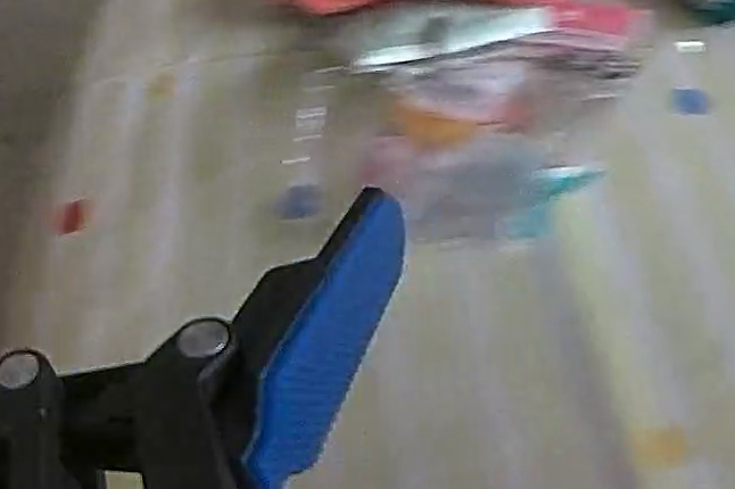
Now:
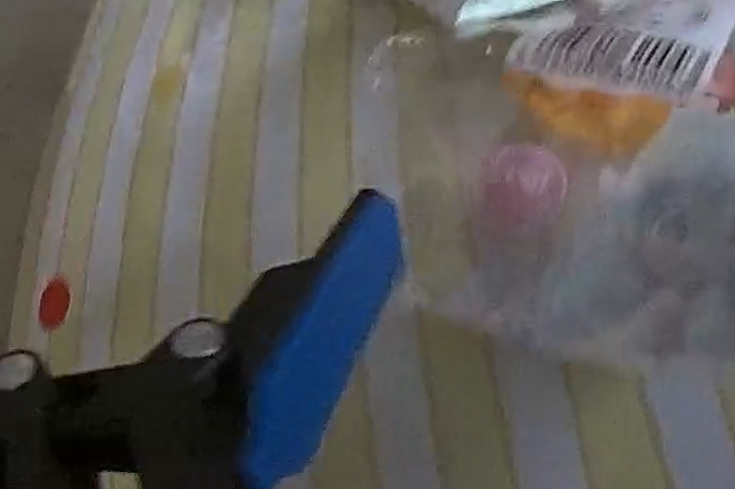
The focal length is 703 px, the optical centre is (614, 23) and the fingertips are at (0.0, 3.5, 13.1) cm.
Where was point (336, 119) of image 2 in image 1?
[279, 117]
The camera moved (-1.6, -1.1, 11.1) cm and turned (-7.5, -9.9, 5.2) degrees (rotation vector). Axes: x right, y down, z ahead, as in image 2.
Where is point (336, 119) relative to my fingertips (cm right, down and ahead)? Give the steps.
Same point in image 1: (279, 117)
Lens distortion: too large to triangulate
Depth ≈ 16.1 cm
Right of the camera ≈ -6.8 cm
Down from the camera ≈ 2.4 cm
From the fingertips = (right, down, depth) - fingertips = (-6.8, 2.4, 16.1) - (0.0, 3.5, 13.1) = (-6.8, -1.1, 3.0) cm
Would closing now pinch that exact spot? no
